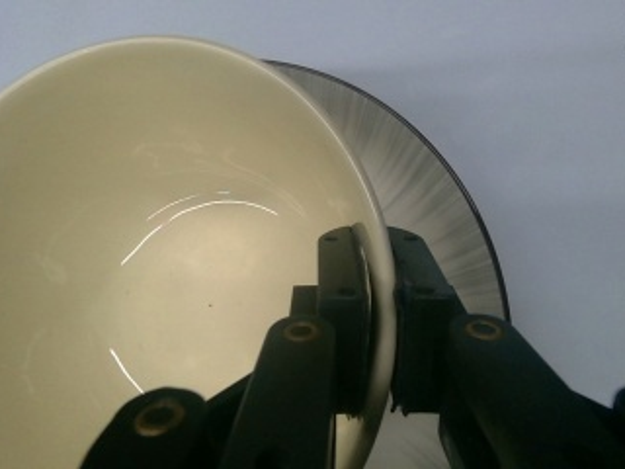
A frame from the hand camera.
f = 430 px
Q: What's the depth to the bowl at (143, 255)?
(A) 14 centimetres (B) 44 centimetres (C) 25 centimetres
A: A
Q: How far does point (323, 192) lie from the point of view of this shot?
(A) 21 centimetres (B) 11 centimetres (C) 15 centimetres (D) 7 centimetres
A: B
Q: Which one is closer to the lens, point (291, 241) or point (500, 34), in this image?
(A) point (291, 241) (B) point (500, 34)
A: A
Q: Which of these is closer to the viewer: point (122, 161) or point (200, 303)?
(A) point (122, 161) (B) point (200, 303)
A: A
